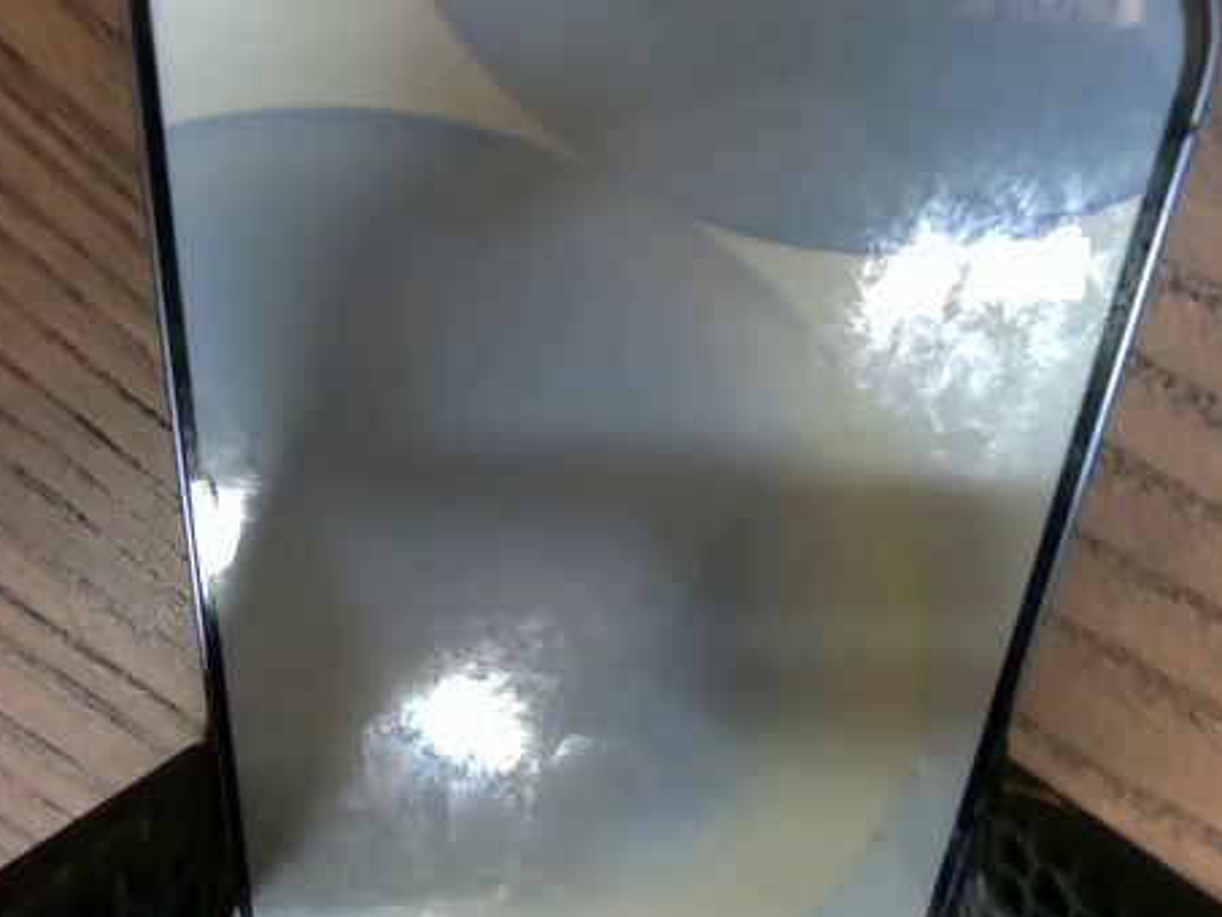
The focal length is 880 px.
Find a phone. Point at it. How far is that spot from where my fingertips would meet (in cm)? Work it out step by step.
Where the fingertips would meet: pixel (601, 797), depth ≈ 9.5 cm
Phone: pixel (651, 281), depth ≈ 7.1 cm
Forward = object depth - fingertip depth = 7.1 - 9.5 = -2.4 cm
Right of the fingertips ≈ 0.4 cm
Down from the fingertips ≈ -5.0 cm
Total distance = √(forward² + right² + down²) = √((-2.4)² + 0.4² + (-5.0)²) = 5.6 cm
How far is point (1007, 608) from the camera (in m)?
0.083
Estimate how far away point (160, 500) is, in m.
0.085
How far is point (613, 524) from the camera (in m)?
0.079
